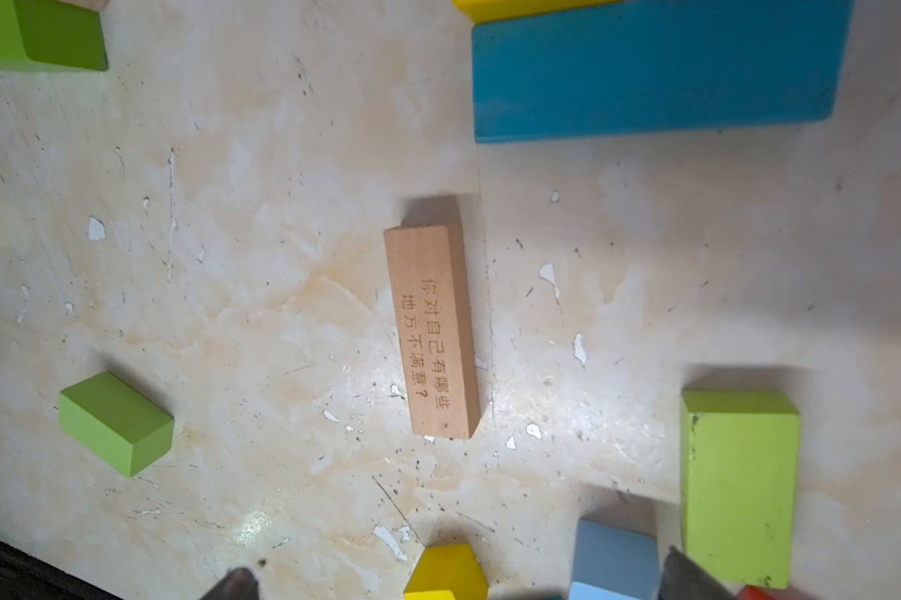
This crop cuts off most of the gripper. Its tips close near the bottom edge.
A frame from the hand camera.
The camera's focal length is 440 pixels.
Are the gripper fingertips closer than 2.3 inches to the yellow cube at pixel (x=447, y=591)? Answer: no
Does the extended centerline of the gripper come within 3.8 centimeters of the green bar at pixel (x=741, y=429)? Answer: no
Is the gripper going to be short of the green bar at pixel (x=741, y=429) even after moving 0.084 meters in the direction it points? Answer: no
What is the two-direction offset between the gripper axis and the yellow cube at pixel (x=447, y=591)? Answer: left 0.3 inches; down 3.1 inches
